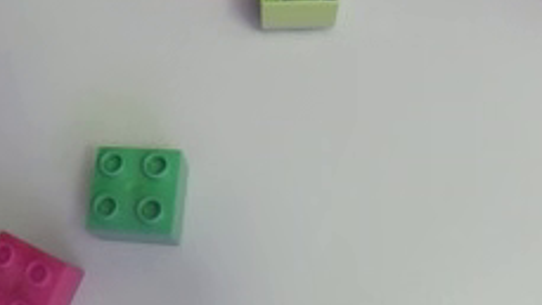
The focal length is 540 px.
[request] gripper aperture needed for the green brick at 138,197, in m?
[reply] 0.034
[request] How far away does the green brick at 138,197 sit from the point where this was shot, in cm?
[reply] 18.7
